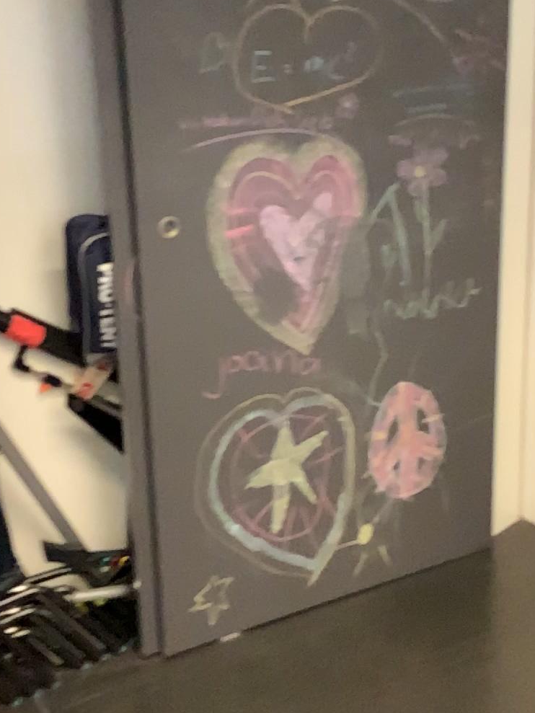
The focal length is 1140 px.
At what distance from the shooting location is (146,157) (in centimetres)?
242

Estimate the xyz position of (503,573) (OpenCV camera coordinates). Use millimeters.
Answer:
(638, 586, 3104)

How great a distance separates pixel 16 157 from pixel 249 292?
611 millimetres

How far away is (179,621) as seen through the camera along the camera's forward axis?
2.77 m

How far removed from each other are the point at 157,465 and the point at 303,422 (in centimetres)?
39

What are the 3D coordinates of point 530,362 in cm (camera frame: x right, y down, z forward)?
(73, 2, 319)

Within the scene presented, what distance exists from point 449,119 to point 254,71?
576 millimetres

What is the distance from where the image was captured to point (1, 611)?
2680mm

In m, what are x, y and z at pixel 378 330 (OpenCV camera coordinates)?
(0.28, -0.07, 2.85)

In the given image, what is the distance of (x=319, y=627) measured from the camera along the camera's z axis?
2885 millimetres

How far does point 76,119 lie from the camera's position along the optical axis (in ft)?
8.37

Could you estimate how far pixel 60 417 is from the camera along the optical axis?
9.11ft

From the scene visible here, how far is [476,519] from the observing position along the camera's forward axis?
10.6ft

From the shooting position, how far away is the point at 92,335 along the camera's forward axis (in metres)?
2.60

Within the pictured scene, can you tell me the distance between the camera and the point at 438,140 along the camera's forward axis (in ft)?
9.19
